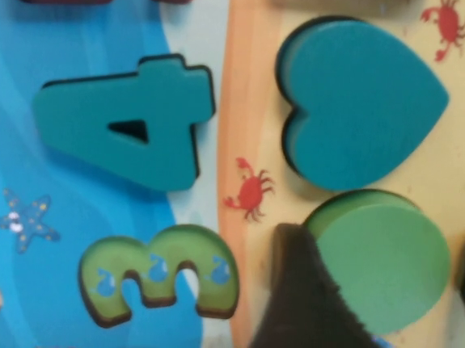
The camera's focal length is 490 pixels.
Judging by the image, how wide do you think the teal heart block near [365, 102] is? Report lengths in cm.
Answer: 3.6 centimetres.
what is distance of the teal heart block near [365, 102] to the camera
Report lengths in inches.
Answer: 4.0 inches.
